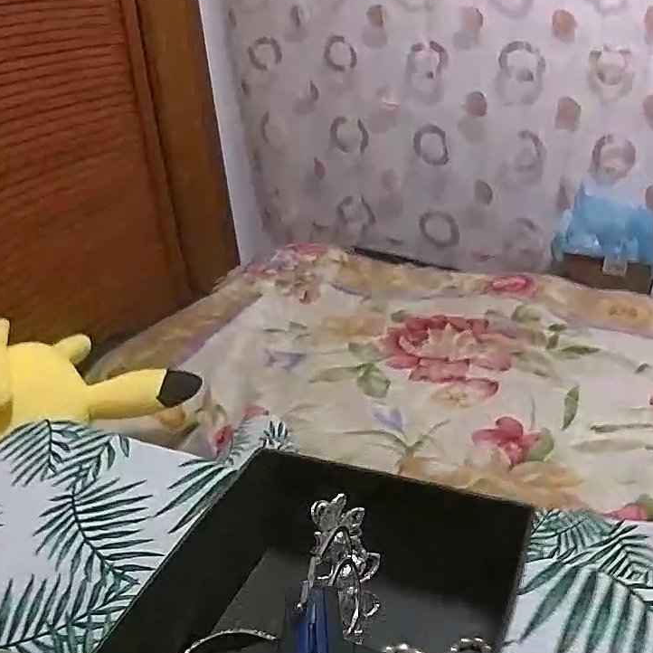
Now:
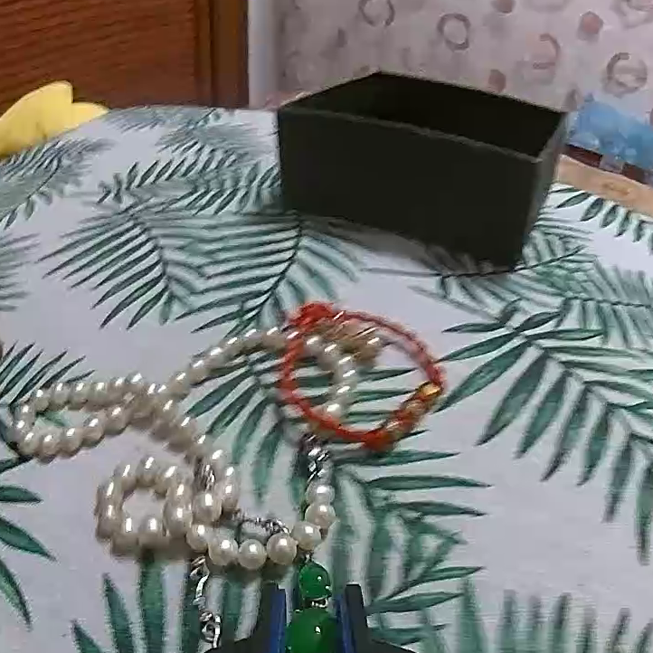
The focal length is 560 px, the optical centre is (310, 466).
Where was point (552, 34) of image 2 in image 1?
[531, 130]
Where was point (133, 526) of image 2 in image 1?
out of view
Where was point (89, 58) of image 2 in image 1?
[37, 258]
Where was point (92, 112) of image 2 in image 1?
[32, 358]
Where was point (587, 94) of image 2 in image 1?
[578, 187]
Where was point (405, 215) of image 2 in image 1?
out of view
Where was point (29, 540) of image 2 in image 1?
out of view
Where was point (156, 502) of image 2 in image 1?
out of view
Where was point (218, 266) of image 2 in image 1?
out of view
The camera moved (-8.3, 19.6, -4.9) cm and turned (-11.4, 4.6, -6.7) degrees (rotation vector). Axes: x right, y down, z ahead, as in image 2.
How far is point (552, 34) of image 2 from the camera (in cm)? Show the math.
In image 1: (531, 130)
Lens distortion: too large to triangulate
Estimated depth ≈ 137.5 cm
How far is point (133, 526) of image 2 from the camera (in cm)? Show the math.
In image 1: out of view, so can't triangulate
Estimated depth ≈ 15.0 cm
